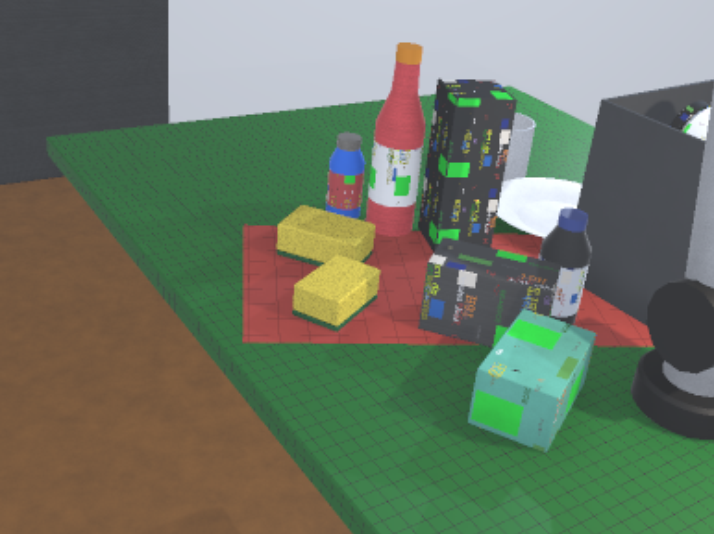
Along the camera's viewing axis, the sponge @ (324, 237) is 1.021 m out.
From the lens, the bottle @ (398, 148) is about 1.068 m away.
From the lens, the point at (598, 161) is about 0.991 m away.
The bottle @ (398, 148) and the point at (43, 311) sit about 1.810 m from each other.
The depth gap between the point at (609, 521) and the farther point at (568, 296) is 0.231 m.
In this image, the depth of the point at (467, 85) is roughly 1.044 m.
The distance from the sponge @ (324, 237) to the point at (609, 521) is 0.452 m.
